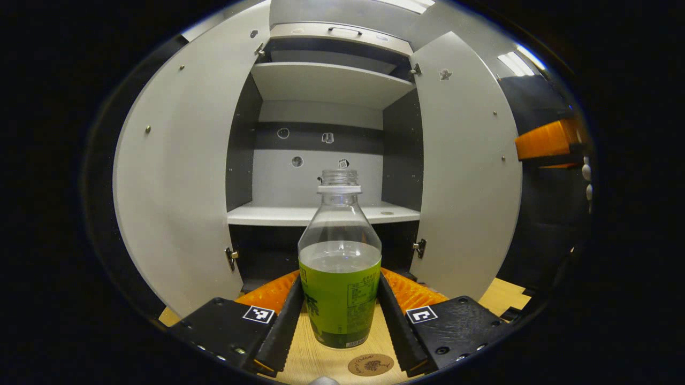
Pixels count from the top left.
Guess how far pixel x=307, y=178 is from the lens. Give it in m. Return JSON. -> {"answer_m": 0.573}
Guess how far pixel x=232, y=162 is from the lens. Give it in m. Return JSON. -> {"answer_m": 0.332}
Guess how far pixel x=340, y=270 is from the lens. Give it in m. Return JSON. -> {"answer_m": 0.095}
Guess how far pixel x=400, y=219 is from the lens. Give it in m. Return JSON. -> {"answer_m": 0.391}
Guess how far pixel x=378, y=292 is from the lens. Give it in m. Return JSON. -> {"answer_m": 0.114}
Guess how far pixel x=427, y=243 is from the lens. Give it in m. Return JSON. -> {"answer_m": 0.363}
